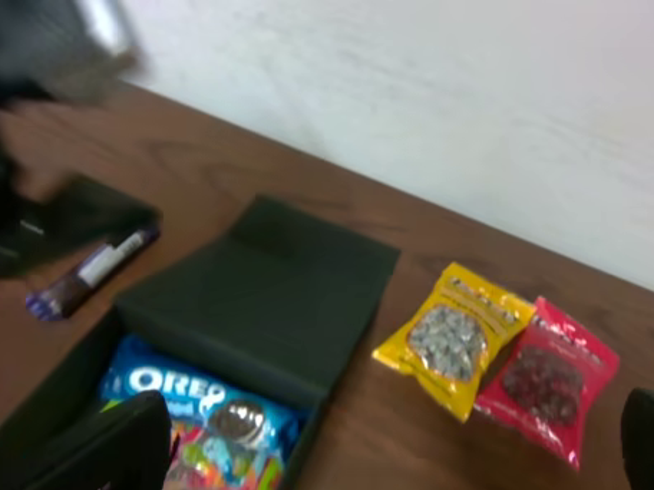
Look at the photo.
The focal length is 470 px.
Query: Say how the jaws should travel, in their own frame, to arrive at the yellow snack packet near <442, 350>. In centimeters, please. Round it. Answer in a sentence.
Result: In the gripper's own frame, the offset from the fingertips to the yellow snack packet near <442, 350> is 5 cm right, 22 cm down and 32 cm forward.
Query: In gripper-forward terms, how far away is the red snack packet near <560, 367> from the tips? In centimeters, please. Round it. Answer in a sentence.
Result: The red snack packet near <560, 367> lies ahead of the gripper tips, along the gripper axis, by 33 cm.
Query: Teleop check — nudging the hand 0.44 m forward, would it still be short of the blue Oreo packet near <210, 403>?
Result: nope
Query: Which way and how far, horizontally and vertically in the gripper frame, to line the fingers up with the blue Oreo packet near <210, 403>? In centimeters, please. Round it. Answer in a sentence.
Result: In the gripper's own frame, pointing the fingers straight at the blue Oreo packet near <210, 403> calls for a shift of 15 cm left and 20 cm down.
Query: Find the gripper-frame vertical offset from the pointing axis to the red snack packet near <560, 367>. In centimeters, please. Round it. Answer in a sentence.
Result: For the arm to point straight at the red snack packet near <560, 367>, its up/down shift in gripper coordinates is 24 cm down.
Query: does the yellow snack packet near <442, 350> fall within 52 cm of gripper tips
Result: yep
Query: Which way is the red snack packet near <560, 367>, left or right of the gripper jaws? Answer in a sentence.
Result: For alignment with the red snack packet near <560, 367>, the direction of travel is right.
